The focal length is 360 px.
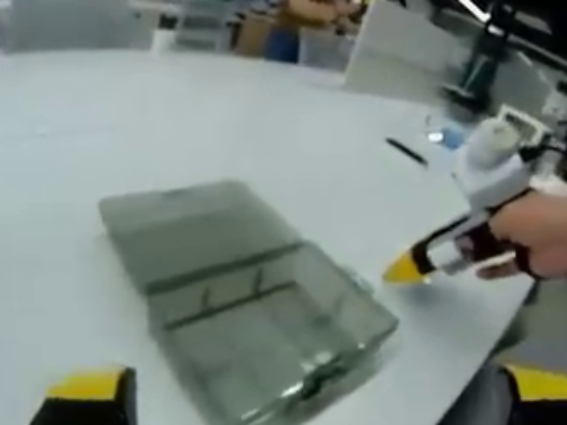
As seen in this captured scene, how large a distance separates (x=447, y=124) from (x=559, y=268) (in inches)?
48.27

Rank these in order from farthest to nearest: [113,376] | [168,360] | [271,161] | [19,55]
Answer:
[19,55] → [271,161] → [168,360] → [113,376]

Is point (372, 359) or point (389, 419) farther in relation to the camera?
point (372, 359)

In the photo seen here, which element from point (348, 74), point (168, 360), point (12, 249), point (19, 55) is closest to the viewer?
point (168, 360)

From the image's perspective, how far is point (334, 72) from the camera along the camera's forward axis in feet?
5.196

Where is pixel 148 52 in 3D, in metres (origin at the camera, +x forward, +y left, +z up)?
(1.043, 0.446, 0.515)

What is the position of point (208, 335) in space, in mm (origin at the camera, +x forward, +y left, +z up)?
(272, 60, -96)

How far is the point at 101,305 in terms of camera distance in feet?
0.865

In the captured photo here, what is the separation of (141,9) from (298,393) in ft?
10.584

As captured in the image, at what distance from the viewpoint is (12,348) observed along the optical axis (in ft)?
0.655

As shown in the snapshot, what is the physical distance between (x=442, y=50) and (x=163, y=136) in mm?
1455

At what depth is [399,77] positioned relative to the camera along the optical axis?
1375 mm

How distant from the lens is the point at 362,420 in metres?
0.238

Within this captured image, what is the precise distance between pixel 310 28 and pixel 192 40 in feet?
5.768

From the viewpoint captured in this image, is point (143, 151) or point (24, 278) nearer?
point (24, 278)

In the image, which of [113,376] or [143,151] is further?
[143,151]

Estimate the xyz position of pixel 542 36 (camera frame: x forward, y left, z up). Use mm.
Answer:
(3608, -3470, 2442)

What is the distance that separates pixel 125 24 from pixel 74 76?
2.025ft

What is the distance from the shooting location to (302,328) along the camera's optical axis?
30.5 cm

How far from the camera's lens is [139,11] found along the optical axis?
2.569 metres

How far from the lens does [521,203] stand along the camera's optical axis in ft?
0.903

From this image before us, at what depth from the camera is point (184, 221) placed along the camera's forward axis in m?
0.353

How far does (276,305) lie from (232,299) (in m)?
0.042
